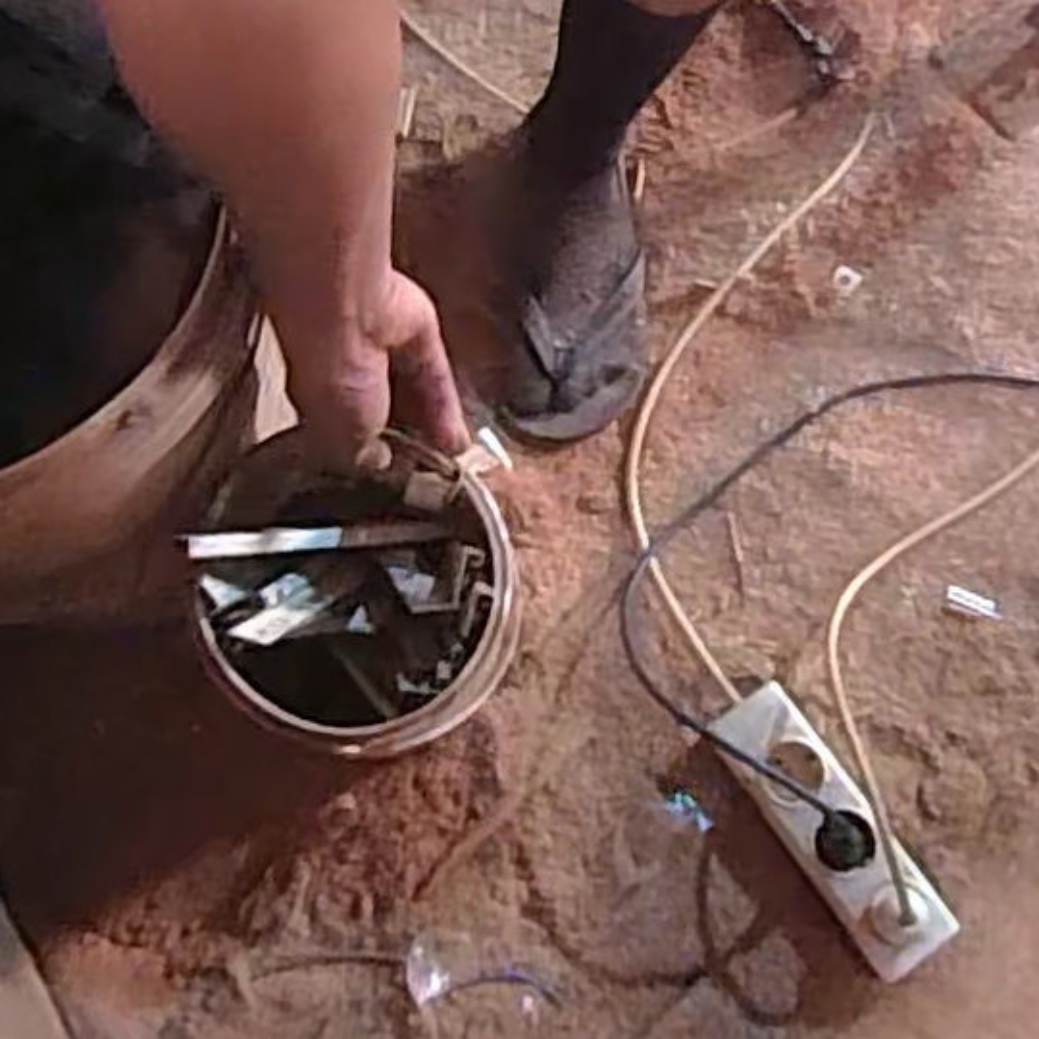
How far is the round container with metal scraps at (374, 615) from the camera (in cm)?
70.9
